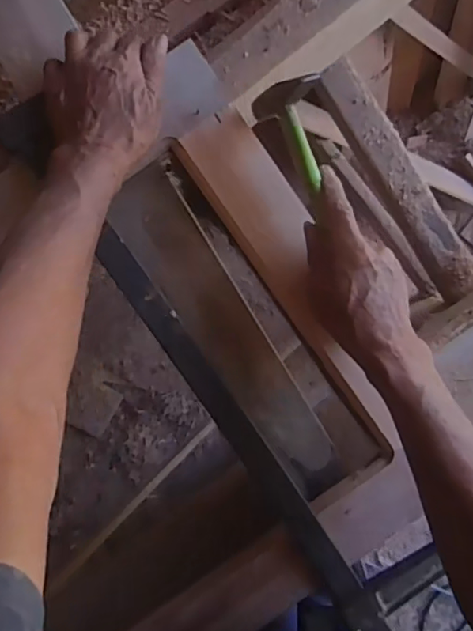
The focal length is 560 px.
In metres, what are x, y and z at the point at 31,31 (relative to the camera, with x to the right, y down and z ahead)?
(-0.190, -0.262, 0.499)

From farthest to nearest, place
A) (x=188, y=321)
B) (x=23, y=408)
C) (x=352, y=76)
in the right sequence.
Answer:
(x=352, y=76) → (x=188, y=321) → (x=23, y=408)

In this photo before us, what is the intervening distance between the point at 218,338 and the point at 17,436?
10.65 inches

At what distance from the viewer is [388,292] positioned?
0.442 meters

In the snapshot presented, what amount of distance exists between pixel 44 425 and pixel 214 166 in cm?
28.0

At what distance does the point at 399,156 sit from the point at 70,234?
438 mm

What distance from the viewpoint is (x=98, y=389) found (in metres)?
1.229

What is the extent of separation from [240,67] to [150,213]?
0.571ft

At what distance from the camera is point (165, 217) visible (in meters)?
0.529

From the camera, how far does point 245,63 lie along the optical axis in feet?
1.775

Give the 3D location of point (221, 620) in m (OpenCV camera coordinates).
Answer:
(-0.014, 0.283, 0.536)

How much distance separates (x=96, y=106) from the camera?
17.58 inches

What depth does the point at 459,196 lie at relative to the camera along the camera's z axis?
1178mm

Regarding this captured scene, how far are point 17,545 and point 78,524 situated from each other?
3.599ft

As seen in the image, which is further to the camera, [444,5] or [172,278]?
[444,5]

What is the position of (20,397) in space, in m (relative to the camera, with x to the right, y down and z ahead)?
(-0.124, 0.047, 0.323)

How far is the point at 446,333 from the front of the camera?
1.886 feet

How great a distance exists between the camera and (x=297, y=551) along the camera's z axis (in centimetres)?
52.7

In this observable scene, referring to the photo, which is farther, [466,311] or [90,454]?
[90,454]

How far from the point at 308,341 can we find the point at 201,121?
0.226 meters

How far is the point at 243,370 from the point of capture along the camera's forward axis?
0.555 m

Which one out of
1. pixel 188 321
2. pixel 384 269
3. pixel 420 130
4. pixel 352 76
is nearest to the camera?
pixel 384 269
